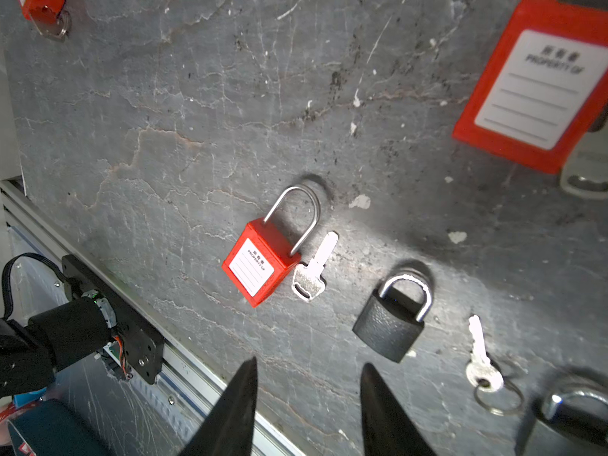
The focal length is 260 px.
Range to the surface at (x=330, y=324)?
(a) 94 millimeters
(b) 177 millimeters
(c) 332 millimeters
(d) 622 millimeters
b
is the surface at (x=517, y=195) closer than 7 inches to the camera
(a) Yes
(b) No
a
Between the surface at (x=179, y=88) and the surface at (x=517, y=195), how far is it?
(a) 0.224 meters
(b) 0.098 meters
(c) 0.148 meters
a
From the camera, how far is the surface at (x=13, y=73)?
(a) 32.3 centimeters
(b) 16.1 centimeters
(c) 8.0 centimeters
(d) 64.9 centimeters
a
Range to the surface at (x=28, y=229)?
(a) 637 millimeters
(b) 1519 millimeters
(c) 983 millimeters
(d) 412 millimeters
d
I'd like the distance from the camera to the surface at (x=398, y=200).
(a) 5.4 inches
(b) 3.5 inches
a
